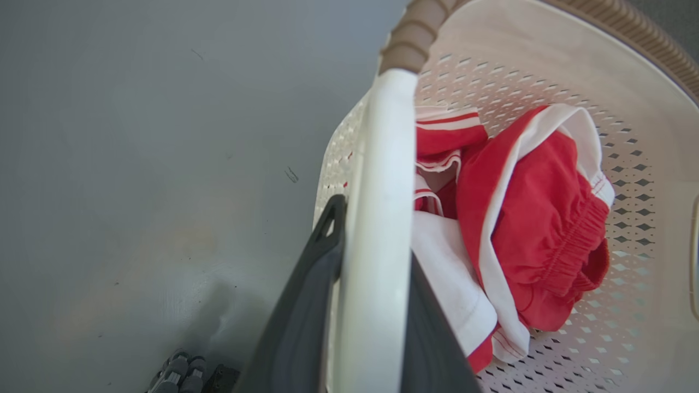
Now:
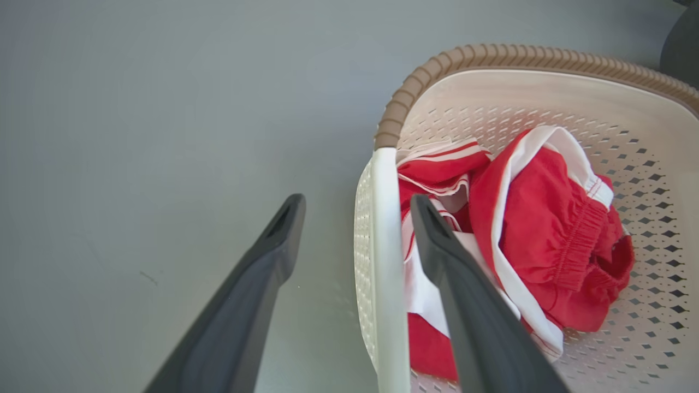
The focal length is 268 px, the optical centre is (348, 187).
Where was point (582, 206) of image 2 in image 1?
[586, 204]
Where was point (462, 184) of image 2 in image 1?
[454, 161]
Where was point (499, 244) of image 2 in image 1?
[491, 237]
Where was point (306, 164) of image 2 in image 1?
[275, 114]
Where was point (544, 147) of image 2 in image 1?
[557, 130]
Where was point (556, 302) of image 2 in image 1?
[531, 302]
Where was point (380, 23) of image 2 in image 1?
out of view
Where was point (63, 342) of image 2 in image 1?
out of view
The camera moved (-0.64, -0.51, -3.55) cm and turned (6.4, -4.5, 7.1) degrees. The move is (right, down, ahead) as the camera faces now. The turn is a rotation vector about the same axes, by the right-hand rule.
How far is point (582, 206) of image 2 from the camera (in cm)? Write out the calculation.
Match in image 1: (586, 204)
Lens distortion: too large to triangulate
Estimated depth ≈ 16.2 cm
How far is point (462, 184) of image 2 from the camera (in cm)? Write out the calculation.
Match in image 1: (454, 161)
Lens distortion: small
Corrected for the turn = (454, 161) rotated by (-6.4, 4.5, -7.1) degrees = (476, 176)
Disparity in x = 476 − 462 = 14 px
Pixels from centre = 476 − 348 = 128 px
Depth = (focal length × move right − pixels from centre × move ahead) ÷ disparity = (268 × (-0.64) − 128 × (-3.55)) ÷ 14 = (-171.52 − (-454.4)) ÷ 14 = 282.88 ÷ 14 = 20.2 cm
